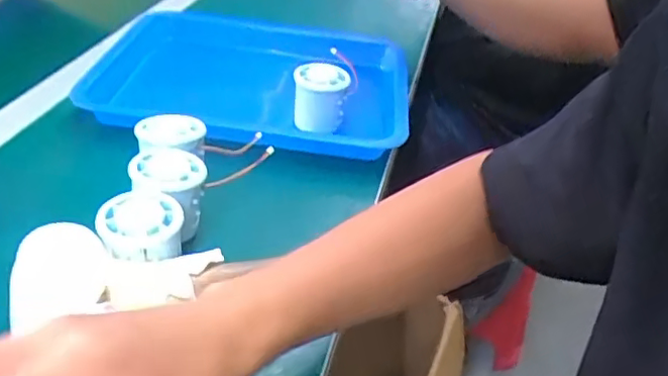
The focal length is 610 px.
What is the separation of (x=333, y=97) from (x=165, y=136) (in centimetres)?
18.8

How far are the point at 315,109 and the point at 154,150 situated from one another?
190 mm

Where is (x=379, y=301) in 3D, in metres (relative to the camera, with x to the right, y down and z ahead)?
(0.028, 0.069, 0.367)

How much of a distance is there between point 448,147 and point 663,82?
888 mm

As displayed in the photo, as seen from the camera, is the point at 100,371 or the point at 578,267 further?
the point at 578,267

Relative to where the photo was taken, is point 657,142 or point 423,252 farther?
point 423,252

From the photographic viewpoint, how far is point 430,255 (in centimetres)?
38.8

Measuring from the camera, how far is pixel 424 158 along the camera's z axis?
3.617 ft

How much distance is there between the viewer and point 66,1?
1.22m

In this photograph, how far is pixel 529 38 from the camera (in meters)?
1.16

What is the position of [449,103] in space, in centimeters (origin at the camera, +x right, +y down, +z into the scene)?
(20.7, -15.1, 108.7)

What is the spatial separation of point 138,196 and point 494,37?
2.740 feet

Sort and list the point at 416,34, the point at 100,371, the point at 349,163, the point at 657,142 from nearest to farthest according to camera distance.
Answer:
the point at 100,371
the point at 657,142
the point at 349,163
the point at 416,34

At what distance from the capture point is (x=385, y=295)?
36.9cm

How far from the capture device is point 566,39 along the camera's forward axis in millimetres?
1209

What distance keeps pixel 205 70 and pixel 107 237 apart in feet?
1.49

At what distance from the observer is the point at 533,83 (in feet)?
4.02

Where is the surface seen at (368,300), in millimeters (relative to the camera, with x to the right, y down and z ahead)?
(21, 67, 361)

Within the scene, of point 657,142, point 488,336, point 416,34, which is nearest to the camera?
point 657,142

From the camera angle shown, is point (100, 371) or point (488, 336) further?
point (488, 336)

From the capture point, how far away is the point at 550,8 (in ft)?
3.75

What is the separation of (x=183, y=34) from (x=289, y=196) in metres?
0.29

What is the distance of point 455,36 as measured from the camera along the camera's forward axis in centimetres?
100.7
